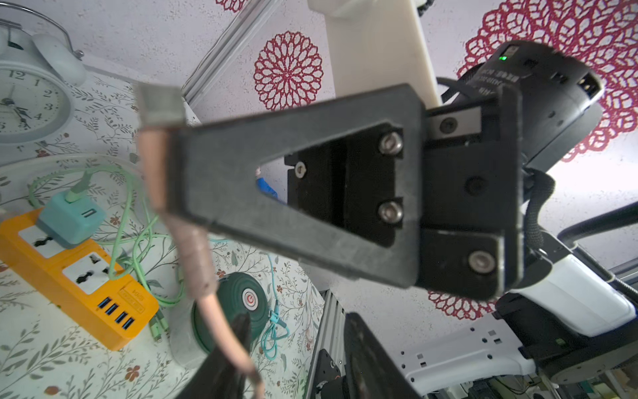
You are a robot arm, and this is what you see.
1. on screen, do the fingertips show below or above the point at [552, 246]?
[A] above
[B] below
[B]
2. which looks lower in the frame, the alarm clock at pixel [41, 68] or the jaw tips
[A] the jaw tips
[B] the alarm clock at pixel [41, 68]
[A]
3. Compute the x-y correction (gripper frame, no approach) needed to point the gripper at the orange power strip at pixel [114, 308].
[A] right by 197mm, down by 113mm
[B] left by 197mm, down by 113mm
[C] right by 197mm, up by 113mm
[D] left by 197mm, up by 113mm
[B]
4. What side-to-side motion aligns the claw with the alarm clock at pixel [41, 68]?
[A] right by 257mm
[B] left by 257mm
[B]
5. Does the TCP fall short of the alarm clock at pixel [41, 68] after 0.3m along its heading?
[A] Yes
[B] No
[B]
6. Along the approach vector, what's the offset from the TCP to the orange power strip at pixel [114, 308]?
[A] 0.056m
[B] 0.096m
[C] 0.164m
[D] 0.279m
[B]
